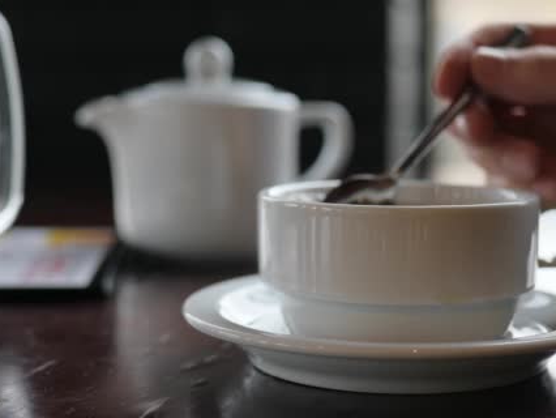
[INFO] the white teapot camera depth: 72.2 centimetres
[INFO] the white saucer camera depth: 44.1 centimetres
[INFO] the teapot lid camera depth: 76.5 centimetres
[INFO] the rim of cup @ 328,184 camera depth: 54.2 centimetres
